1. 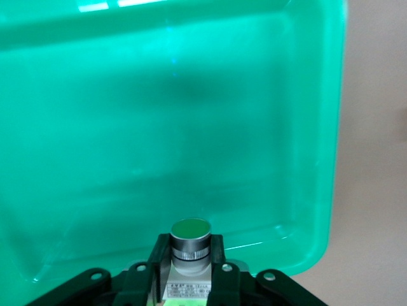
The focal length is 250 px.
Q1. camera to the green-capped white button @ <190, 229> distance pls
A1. 150 mm

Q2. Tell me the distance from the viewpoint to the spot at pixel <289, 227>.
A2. 260 mm

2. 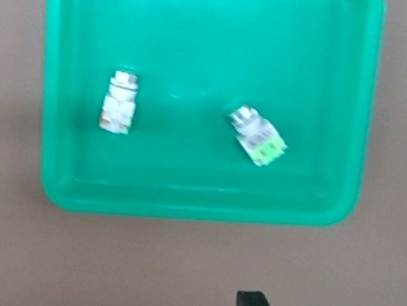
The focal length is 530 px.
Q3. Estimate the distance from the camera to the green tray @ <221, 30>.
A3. 552 mm

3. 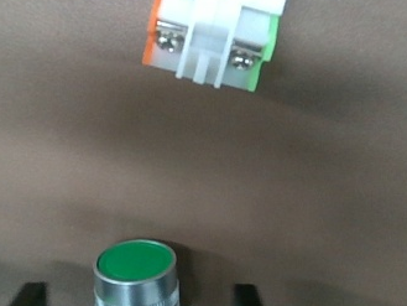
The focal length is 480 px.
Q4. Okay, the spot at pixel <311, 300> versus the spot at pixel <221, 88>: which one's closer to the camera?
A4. the spot at pixel <221, 88>

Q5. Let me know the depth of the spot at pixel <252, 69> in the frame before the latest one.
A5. 567 mm

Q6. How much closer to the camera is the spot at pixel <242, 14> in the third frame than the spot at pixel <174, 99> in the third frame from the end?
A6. 88 mm

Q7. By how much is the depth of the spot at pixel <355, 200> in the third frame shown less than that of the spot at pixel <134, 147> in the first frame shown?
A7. 47 mm

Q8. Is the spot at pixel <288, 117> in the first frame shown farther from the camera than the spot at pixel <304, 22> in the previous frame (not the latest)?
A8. no

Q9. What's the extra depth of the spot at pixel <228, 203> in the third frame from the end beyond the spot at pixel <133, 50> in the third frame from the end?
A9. 63 mm

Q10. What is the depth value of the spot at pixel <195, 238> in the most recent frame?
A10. 169 mm

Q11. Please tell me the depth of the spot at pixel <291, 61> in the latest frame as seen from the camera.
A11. 148 mm

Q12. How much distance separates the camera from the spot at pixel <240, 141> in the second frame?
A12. 563 mm

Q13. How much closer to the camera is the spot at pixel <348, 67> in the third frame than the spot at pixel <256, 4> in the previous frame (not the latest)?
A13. 400 mm

